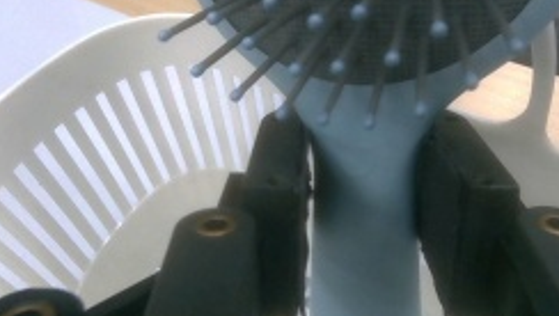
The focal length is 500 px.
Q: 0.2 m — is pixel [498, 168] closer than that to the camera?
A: Yep.
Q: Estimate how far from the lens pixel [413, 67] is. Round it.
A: The camera is 0.08 m from pixel [413, 67].
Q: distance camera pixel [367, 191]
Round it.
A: 0.09 m or so.
